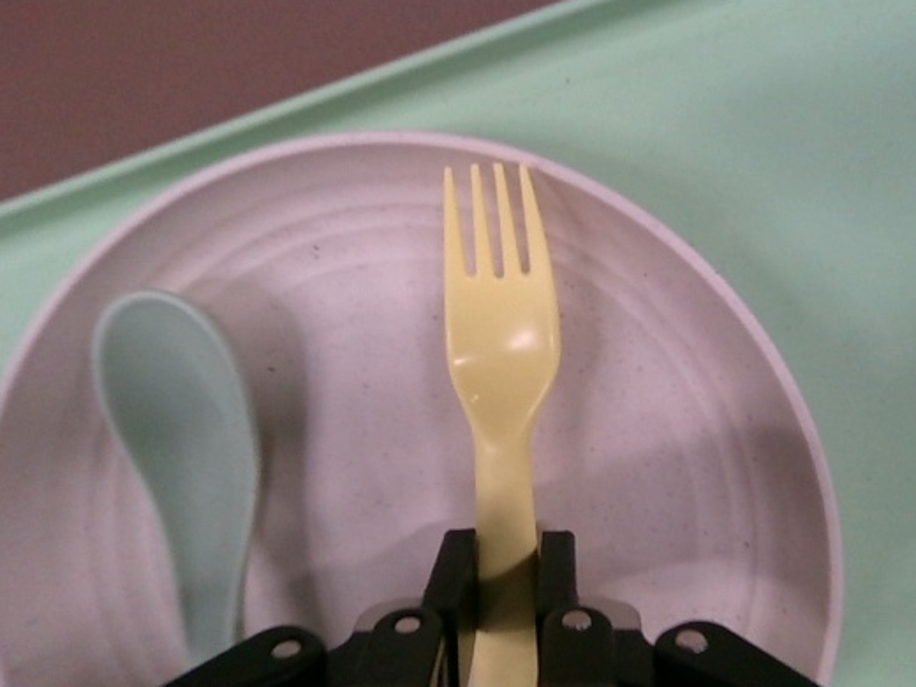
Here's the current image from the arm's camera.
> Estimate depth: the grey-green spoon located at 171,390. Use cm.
16.7cm.
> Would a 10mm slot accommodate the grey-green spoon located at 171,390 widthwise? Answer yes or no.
No.
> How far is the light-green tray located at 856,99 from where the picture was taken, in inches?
6.4in.
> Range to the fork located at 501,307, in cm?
14.8cm.
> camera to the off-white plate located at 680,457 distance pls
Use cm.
16.9cm.
